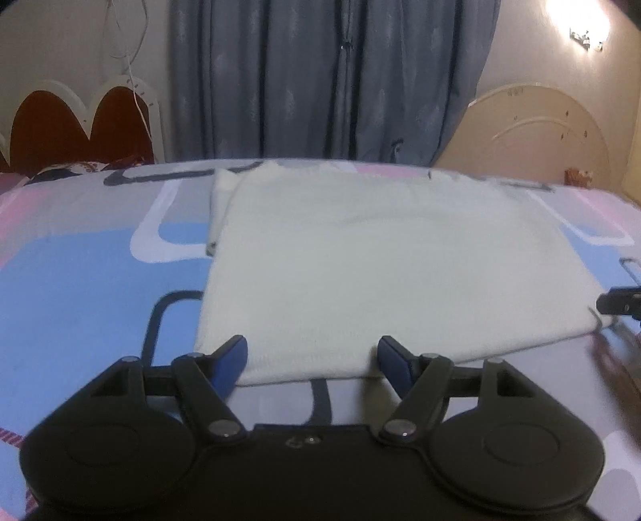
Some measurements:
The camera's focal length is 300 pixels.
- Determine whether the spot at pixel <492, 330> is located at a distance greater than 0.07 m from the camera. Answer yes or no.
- yes
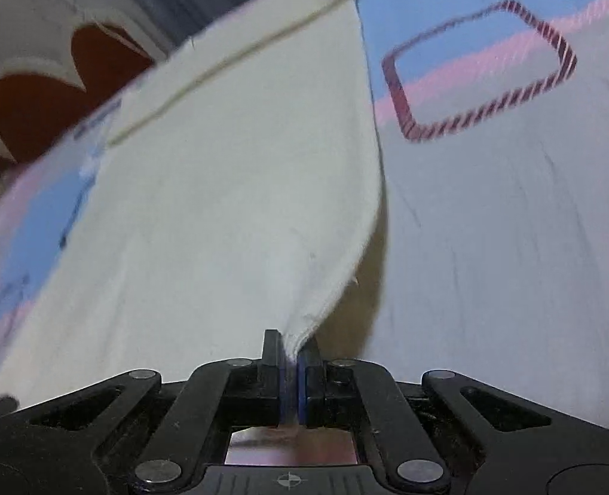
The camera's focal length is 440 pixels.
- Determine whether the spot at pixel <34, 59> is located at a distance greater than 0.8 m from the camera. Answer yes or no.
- yes
